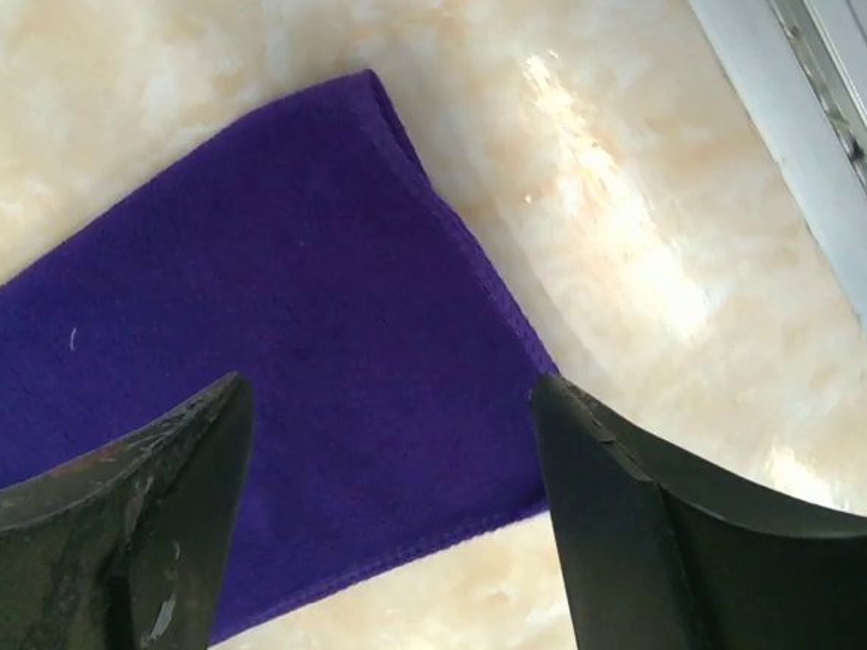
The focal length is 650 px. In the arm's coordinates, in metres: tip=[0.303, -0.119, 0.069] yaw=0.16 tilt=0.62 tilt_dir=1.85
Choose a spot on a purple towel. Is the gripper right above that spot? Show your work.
Purple towel: at (284, 266)
Going straight down, the gripper lands at: (414, 321)
Gap right in the image ≈ -0.039 m
Gap up in the image ≈ 0.016 m
Image right, in the arm's axes = (cos(yaw), sin(yaw)) = (cos(0.16), sin(0.16)) = (0.987, 0.159)
Image up, in the arm's axes = (-sin(yaw), cos(yaw)) = (-0.159, 0.987)
Move = gap right × image right + gap up × image up = -0.039 × (0.987, 0.159) + 0.016 × (-0.159, 0.987) = (-0.041, 0.010) m
New position = tip + move = (0.303, -0.119) + (-0.041, 0.010) = (0.262, -0.109) m
Distance to move = √((-0.041)² + 0.010²) = 0.042 m
Lined up (within 0.02 m)? 0.042 ≥ 0.02, so no
